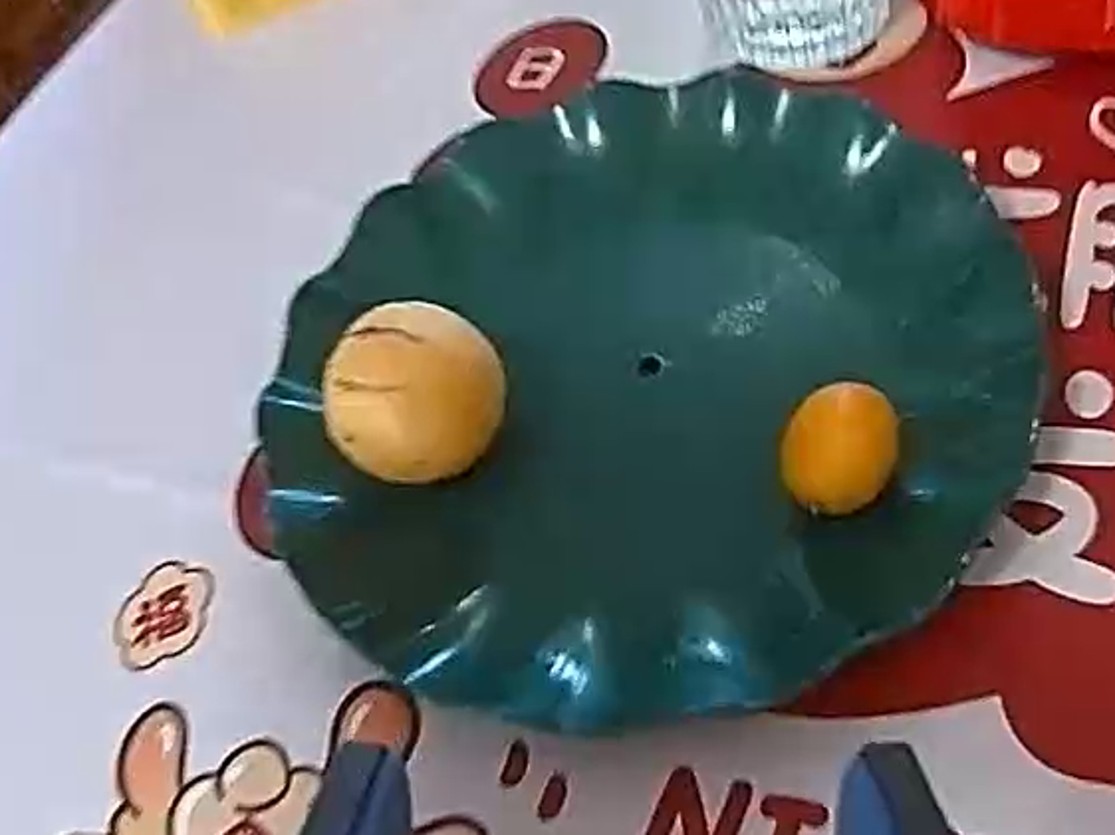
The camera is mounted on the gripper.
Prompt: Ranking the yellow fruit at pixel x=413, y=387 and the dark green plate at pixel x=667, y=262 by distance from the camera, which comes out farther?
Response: the dark green plate

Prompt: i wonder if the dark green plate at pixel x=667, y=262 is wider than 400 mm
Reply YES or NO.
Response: NO

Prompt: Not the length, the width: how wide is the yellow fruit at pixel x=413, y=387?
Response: 5.3 cm

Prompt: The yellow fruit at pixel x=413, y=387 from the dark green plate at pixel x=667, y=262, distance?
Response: 10.4 cm

